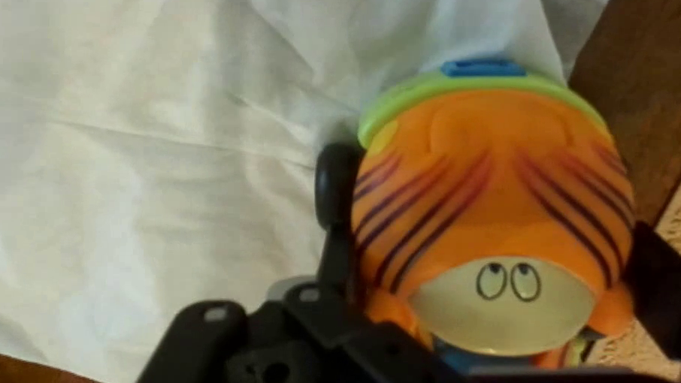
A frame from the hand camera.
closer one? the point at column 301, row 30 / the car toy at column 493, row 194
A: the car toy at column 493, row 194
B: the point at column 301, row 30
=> A
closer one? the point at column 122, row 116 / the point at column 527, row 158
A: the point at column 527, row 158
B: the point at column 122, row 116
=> A
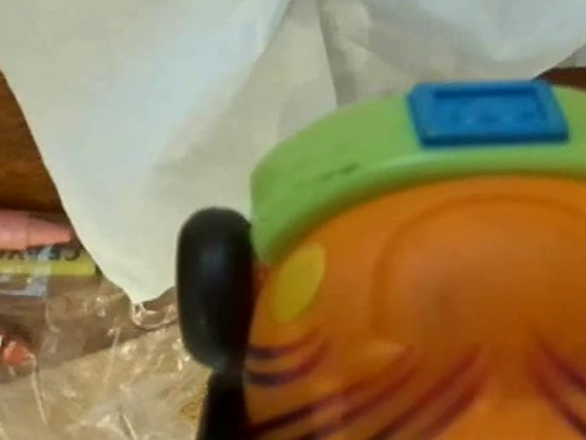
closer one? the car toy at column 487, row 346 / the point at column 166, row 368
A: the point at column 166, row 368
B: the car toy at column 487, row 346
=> B
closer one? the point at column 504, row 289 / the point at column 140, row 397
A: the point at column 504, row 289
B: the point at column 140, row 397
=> A
